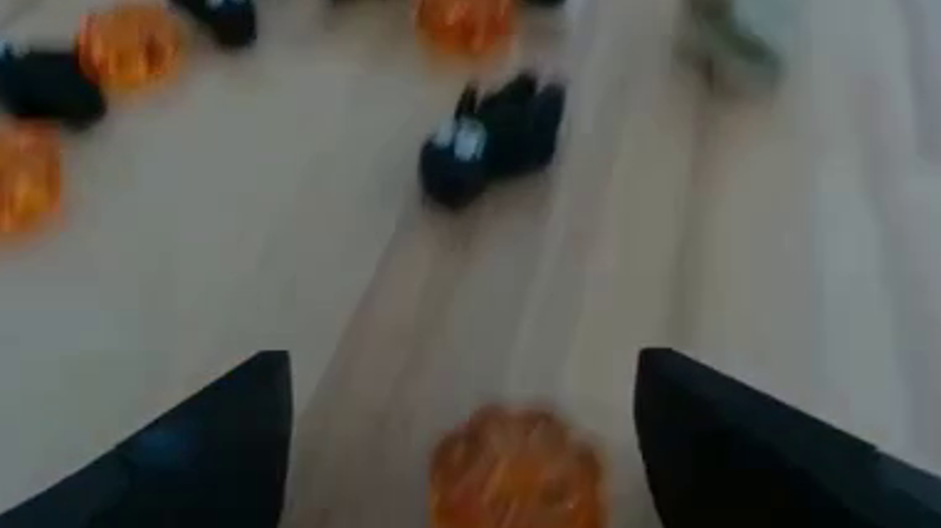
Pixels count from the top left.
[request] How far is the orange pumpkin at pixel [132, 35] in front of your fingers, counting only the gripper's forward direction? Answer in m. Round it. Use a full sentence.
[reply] Moving straight along its axis, the tool tip reaches the level of the orange pumpkin at pixel [132, 35] after 0.09 metres.
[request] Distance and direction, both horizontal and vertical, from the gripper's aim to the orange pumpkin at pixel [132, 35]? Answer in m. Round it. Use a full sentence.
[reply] Getting the TCP in line with the orange pumpkin at pixel [132, 35] takes 0.07 metres to the left and 0.04 metres up.
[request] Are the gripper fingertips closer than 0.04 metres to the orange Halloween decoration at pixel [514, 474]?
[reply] yes
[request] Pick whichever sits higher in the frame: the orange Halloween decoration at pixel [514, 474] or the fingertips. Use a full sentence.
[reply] The fingertips are higher in the frame.
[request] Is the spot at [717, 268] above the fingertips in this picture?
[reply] Yes.
